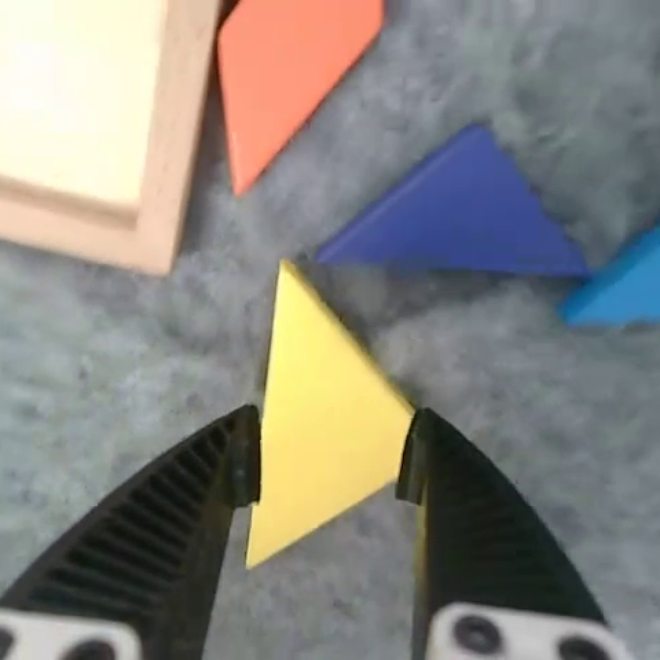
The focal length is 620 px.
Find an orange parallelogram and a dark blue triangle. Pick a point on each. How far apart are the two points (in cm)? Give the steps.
Orange parallelogram: at (289, 70), depth ≈ 13.5 cm
Dark blue triangle: at (461, 222), depth ≈ 14.9 cm
Gap in the image plane ≈ 5.1 cm
Depth gap = 14.9 - 13.5 = 1.4 cm
Straight-line distance = sqrt(gap in the image plane^2 + depth gap^2) = sqrt(5.1^2 + 1.4^2) = 5.3 cm
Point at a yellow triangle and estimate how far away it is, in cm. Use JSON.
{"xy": [323, 399], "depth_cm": 16.7}
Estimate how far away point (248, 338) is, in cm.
16.9
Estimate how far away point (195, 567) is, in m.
0.091
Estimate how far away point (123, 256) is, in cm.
15.1
